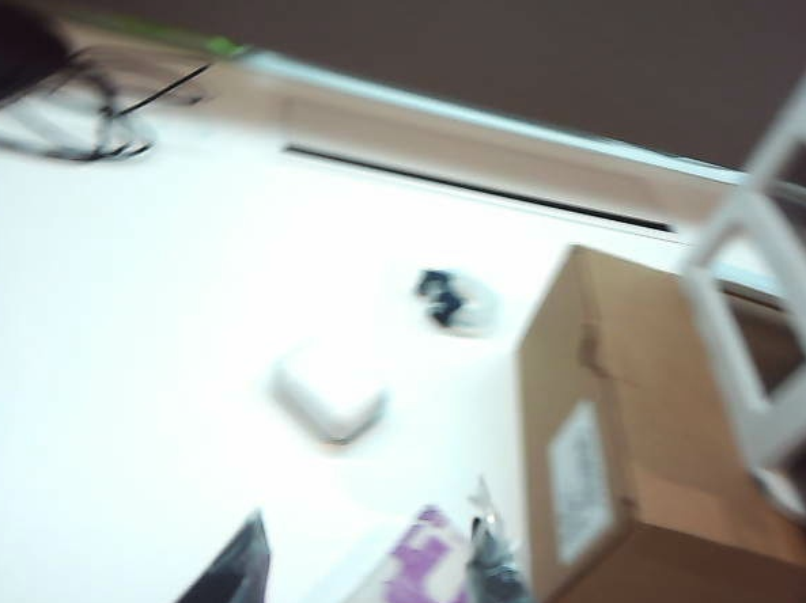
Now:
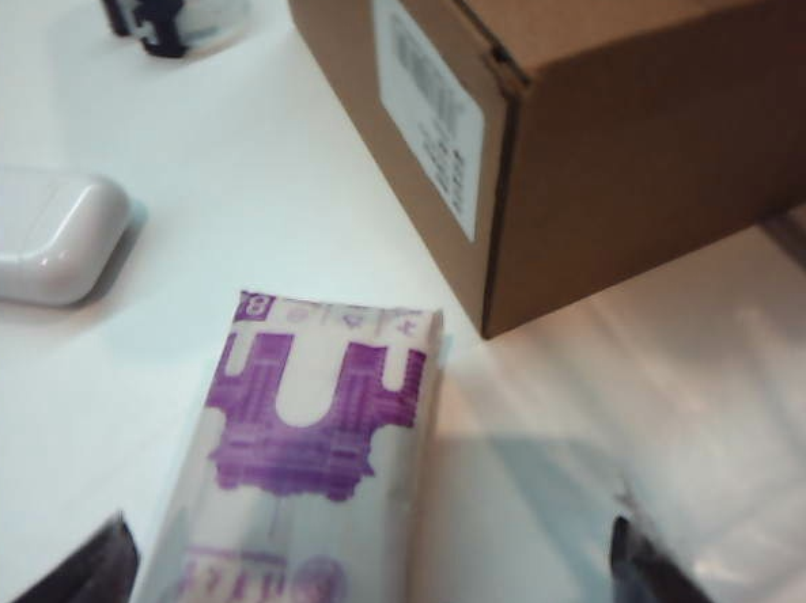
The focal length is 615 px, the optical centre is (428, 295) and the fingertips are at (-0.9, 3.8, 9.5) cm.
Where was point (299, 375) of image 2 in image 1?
[446, 573]
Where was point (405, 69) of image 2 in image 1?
[576, 454]
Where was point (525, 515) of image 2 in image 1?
out of view
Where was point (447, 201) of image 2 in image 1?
[562, 532]
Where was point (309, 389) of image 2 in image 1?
[448, 585]
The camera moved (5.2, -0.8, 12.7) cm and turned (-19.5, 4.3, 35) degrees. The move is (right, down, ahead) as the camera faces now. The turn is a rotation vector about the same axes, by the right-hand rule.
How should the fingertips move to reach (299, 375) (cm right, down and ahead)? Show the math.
Match in image 1: (446, 573)
Lens distortion: small
With the camera's turn undone = (446, 573) rotated by (19.5, -4.3, -35) degrees = (486, 317)
Shift in x = 486 - 299 = 187 px
Pixels from centre = 486 - 428 = 58 px
Depth = (focal length * move right - pixels from centre * move ahead) / shift = (615 * 5.2 - 58 * 12.7) / 187 = (3198 - 736.6) / 187 = 2461.4 / 187 = 13.2 cm
Right of the camera = (x - centre x) * depth / focal length = (299 - 428) * 13.2 / 615 = -2.8 cm
Down from the camera = (y - centre y) * depth / focal length = (375 - 295) * 13.2 / 615 = 1.7 cm
From the fingertips = (right, down, depth) - fingertips = (-2.8, 1.7, 13.2) - (-0.9, 3.8, 9.5) = (-1.9, -2.1, 3.7) cm
Between the fingers? no
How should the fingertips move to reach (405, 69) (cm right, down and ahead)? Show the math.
Match in image 1: (576, 454)
Lens distortion: small
With the camera's turn undone = (576, 454) rotated by (19.5, -4.3, -35) degrees = (531, 156)
Shift in x = 531 - 405 = 126 px
Pixels from centre = 531 - 428 = 103 px
Depth = (focal length * move right - pixels from centre * move ahead) / shift = (615 * 5.2 - 103 * 12.7) / 126 = (3198 - 1308.1) / 126 = 1889.9 / 126 = 15.0 cm
Right of the camera = (x - centre x) * depth / focal length = (405 - 428) * 15.0 / 615 = -0.6 cm
Down from the camera = (y - centre y) * depth / focal length = (69 - 295) * 15.0 / 615 = -5.5 cm
From the fingertips = (right, down, depth) - fingertips = (-0.6, -5.5, 15.0) - (-0.9, 3.8, 9.5) = (0.3, -9.3, 5.5) cm
Between the fingers? no
